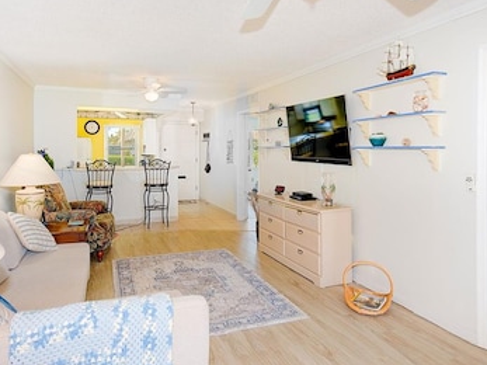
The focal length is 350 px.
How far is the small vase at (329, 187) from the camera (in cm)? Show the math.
Edge pixels: (328, 172), (328, 207)
True span ≈ 38.3 cm
Span in the image = 207 - 172 = 35 px
Depth = focal length × true span / span in the image = 350 × 38.3 / 35 = 383.0 cm
